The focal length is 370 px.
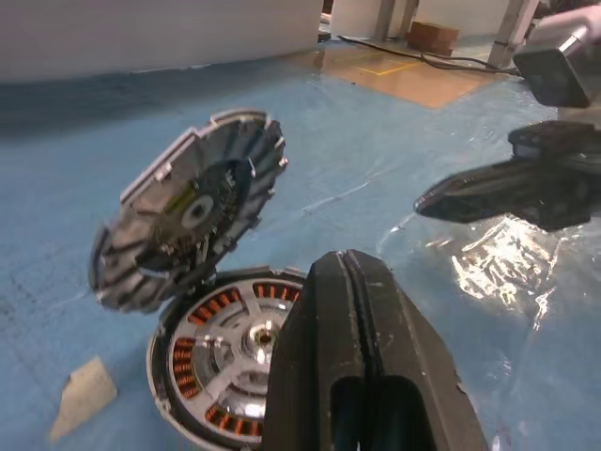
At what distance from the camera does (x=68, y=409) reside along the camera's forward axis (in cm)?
15.3

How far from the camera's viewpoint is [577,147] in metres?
0.207

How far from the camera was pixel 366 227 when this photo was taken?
0.291 meters

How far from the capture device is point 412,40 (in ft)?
3.486

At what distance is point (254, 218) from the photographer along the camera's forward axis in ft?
0.581

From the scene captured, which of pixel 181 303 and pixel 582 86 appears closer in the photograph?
pixel 181 303

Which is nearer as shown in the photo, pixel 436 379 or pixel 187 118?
pixel 436 379

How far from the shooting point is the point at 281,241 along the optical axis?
0.869 feet

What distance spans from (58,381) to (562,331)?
278 mm

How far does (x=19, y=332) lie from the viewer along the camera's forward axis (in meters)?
0.179

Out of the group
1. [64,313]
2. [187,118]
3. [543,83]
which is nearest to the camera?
[64,313]

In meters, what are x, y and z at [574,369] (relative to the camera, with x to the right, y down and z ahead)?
(0.153, 0.080, 0.205)

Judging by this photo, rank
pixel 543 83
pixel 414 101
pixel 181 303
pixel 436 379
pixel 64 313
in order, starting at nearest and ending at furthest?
pixel 436 379, pixel 181 303, pixel 64 313, pixel 543 83, pixel 414 101

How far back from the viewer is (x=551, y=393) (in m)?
0.191

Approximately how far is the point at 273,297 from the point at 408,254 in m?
0.128

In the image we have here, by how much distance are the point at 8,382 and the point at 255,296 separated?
11.2cm

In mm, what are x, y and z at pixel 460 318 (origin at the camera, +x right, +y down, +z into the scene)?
(97, 56, 224)

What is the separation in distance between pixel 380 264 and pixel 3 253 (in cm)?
24.0

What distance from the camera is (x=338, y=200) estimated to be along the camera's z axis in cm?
32.0

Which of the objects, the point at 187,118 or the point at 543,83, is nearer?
the point at 543,83

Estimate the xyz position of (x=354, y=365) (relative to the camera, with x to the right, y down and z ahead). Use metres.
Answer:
(0.009, 0.023, 0.061)

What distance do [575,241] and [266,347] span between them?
0.296 meters

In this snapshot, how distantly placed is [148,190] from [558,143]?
0.224m
